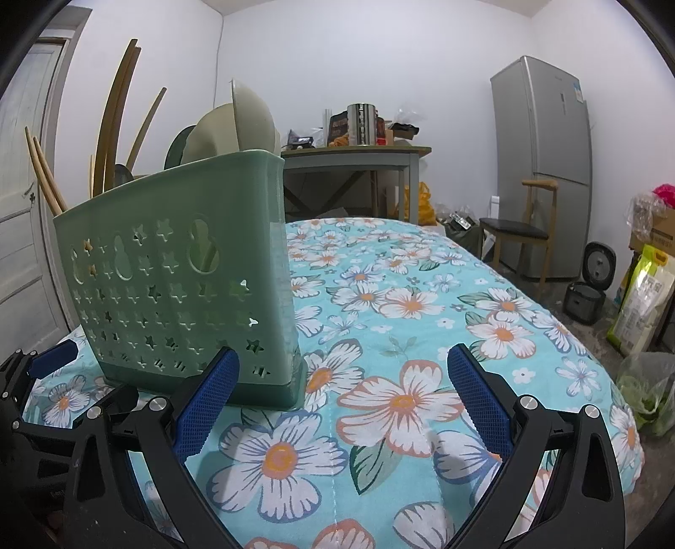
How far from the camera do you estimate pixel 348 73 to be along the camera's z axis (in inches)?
65.93

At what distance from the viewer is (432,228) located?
1652mm

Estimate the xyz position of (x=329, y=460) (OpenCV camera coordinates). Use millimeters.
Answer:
(-7, 87, 102)

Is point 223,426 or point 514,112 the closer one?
point 223,426

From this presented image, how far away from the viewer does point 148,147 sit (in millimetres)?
1355

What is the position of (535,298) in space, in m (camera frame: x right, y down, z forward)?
(1.112, 0.115, 1.212)

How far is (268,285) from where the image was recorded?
4.46 inches

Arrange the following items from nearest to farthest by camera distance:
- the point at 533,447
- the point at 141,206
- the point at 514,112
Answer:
the point at 533,447, the point at 141,206, the point at 514,112

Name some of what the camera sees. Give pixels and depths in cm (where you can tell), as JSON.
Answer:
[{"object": "holder", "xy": [177, 287], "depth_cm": 11.0}, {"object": "fridge", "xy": [544, 169], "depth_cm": 117.4}, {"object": "rice cooker", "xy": [589, 287]}, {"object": "metal canister", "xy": [362, 125], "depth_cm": 72.9}]

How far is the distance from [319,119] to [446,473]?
2255mm

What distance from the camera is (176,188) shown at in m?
0.093

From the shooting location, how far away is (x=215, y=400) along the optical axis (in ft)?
0.271

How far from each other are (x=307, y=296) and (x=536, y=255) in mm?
1698

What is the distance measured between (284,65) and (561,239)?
262.1 cm

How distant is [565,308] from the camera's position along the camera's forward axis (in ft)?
3.378

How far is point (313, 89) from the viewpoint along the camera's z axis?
176.0cm

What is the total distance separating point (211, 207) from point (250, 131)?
36 millimetres

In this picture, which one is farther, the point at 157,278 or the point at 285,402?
the point at 285,402
